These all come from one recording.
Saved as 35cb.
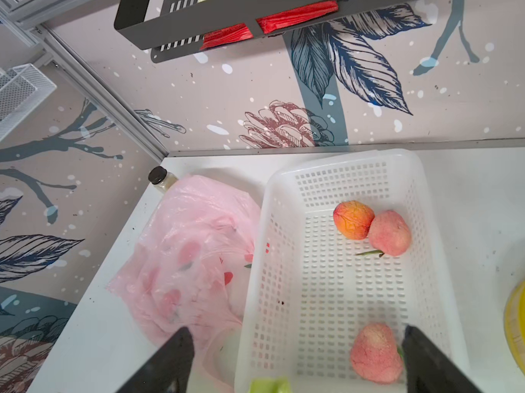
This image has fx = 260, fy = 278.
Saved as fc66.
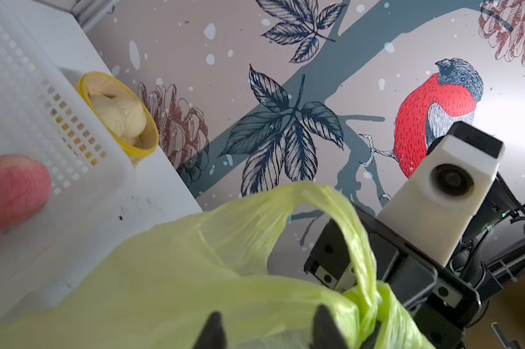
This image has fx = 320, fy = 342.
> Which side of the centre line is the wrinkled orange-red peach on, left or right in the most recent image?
left
